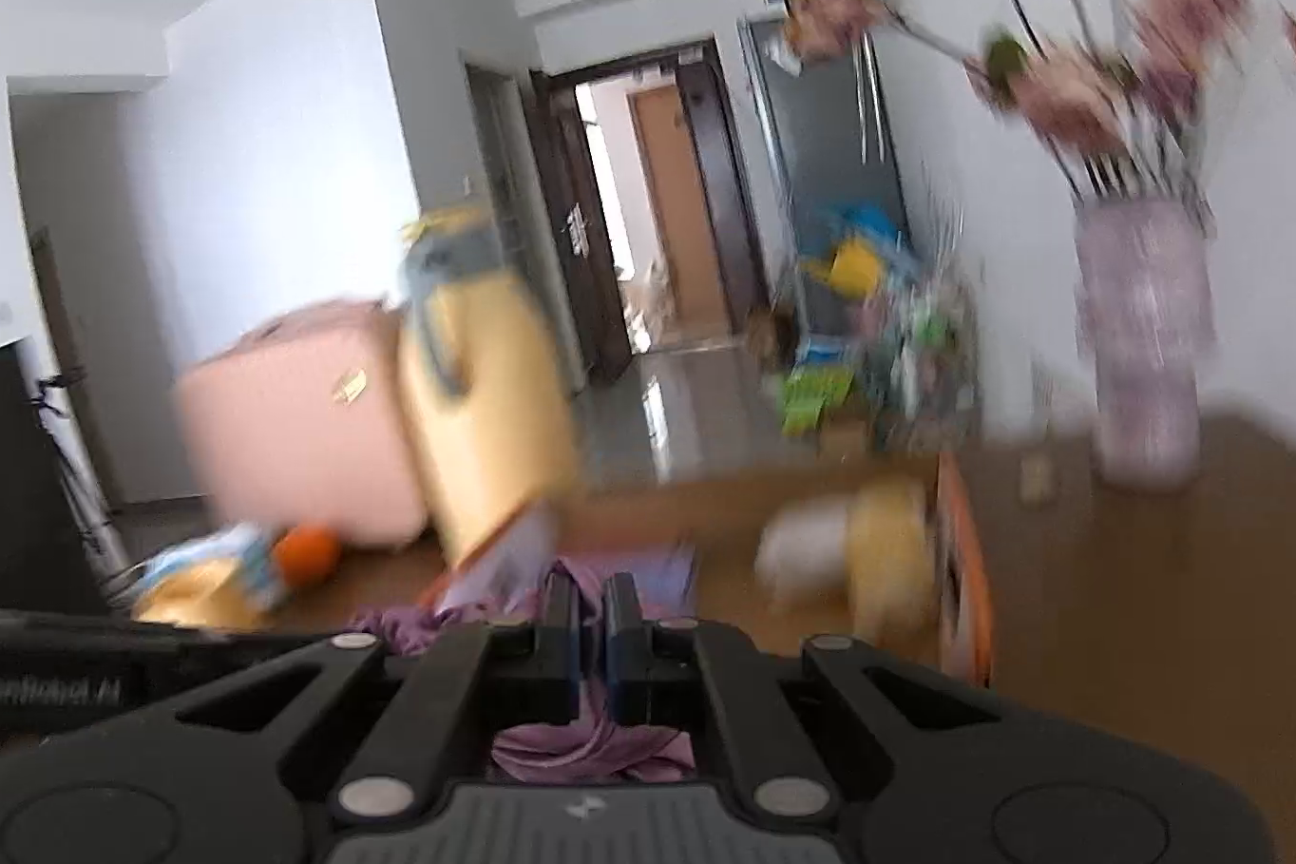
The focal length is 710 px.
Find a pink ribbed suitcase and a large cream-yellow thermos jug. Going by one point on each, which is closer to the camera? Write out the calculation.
Pink ribbed suitcase: at (293, 425), depth ≈ 67.8 cm
Large cream-yellow thermos jug: at (488, 408), depth ≈ 57.4 cm
Depths: 57.4 < 67.8
Answer: large cream-yellow thermos jug
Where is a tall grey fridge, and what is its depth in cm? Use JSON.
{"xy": [821, 116], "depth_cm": 270.8}
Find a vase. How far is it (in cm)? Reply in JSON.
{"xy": [1143, 309], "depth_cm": 41.9}
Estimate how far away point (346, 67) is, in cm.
267.1
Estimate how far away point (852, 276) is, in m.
2.506
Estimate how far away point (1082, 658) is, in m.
0.314
